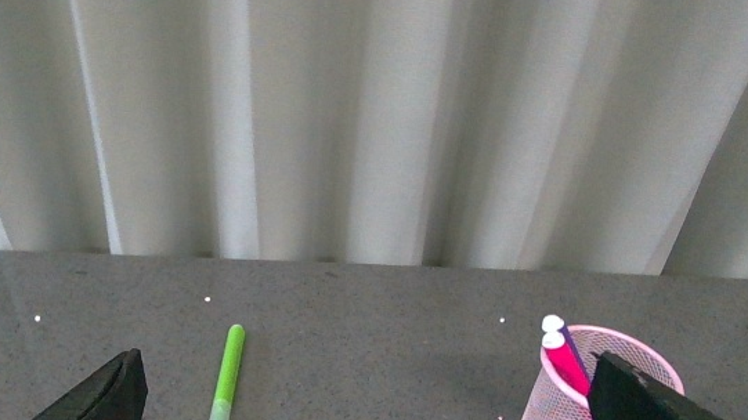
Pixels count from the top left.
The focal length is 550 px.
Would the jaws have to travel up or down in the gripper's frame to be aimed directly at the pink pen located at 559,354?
It's down.

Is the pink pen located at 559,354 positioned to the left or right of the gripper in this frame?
That's right.

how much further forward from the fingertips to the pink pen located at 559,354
The pink pen located at 559,354: 8.5 in.

